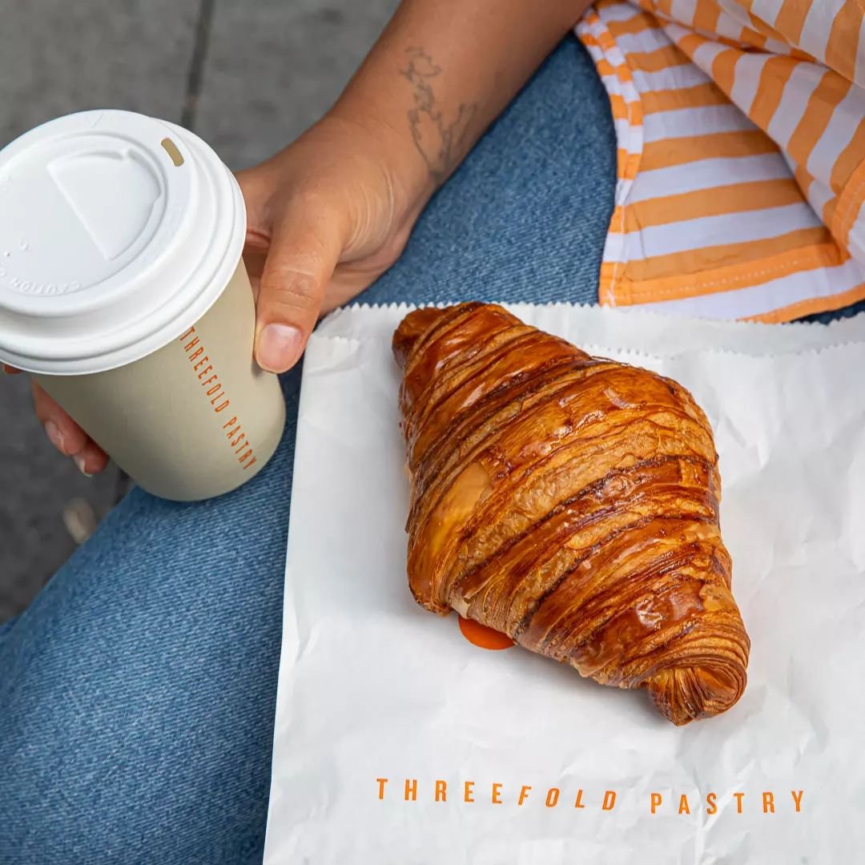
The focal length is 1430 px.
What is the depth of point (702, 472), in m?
0.479
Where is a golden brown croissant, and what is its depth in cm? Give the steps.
Pixel: (570, 507)
Edge pixels: (411, 313), (729, 704)
Size in the image = sqrt((729 - 411)^2 + (704 - 313)^2) = 504 px
Real size ≈ 16.5 cm
Distance = focal length * real size / size in the image = 1430 * 16.5 / 504 = 46.8 cm
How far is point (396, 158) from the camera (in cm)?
57.7
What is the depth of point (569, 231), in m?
0.576
